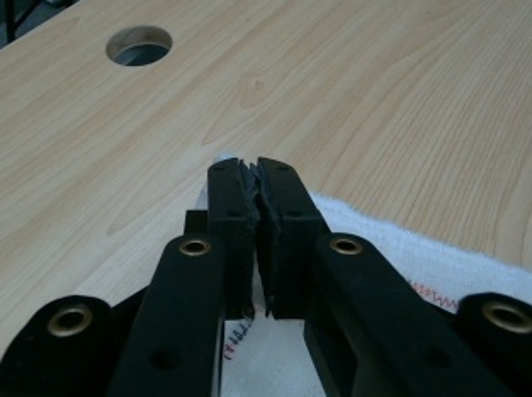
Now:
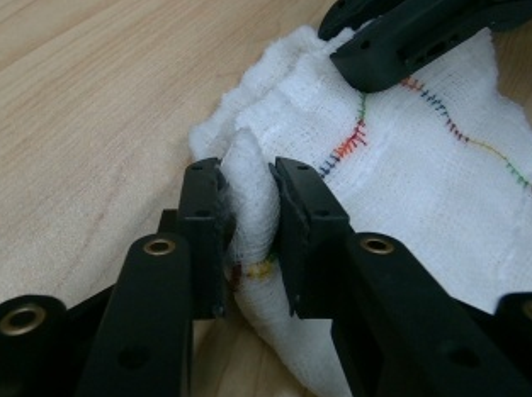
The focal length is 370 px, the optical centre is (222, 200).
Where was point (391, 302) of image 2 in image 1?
on the gripper
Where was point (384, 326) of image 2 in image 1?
on the gripper
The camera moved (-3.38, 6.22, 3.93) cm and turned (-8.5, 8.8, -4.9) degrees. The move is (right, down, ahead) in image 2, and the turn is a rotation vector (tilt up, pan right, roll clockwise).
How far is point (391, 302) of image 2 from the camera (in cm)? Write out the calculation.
In image 1: it moves with the camera, so can't triangulate
Depth ≈ 5.7 cm
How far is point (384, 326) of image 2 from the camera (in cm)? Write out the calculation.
In image 1: it moves with the camera, so can't triangulate
Depth ≈ 5.6 cm
